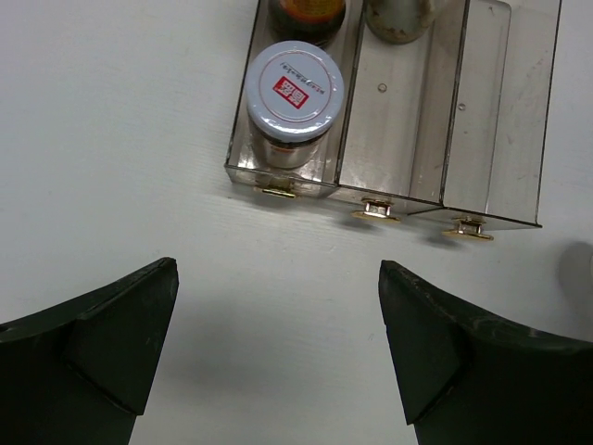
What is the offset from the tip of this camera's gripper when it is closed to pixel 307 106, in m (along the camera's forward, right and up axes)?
(0.072, 0.016, 0.090)

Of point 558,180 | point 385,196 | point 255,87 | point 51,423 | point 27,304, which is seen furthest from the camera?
point 558,180

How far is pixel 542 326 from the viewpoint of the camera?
0.34 m

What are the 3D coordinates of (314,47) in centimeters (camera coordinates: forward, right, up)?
(22.4, 1.6, 11.0)

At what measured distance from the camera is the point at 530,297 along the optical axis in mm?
336

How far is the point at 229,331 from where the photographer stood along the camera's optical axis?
0.31m

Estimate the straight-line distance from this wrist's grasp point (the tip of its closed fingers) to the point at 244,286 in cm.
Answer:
16.7

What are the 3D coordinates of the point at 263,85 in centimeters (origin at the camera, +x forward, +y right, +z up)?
(22.0, -1.6, 8.5)

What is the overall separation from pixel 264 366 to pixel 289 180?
0.16 metres

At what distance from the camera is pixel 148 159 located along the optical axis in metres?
0.31

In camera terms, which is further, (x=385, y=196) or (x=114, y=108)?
(x=114, y=108)

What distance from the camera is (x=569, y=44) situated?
0.35 m

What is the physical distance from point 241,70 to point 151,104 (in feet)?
0.27

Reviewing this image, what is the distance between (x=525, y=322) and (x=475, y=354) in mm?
326

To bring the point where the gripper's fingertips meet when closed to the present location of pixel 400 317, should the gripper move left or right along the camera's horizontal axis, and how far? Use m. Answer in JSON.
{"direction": "right", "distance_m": 0.042}

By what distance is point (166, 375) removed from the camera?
0.981 feet

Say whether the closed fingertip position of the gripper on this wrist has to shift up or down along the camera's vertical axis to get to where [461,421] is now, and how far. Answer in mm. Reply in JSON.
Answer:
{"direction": "down", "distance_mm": 25}

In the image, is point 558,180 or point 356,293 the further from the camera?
point 558,180

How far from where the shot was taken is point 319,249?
0.32 meters

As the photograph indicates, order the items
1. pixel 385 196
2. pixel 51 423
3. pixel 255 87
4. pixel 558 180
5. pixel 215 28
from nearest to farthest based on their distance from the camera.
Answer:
pixel 51 423 → pixel 255 87 → pixel 385 196 → pixel 215 28 → pixel 558 180

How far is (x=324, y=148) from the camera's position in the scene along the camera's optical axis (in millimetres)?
320

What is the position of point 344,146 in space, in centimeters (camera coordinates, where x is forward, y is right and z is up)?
(26.2, 3.9, 5.8)

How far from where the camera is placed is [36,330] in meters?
0.07

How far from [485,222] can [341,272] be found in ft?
0.40

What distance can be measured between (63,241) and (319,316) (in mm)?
222

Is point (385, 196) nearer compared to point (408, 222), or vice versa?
point (385, 196)

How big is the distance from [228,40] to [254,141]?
10.9 cm
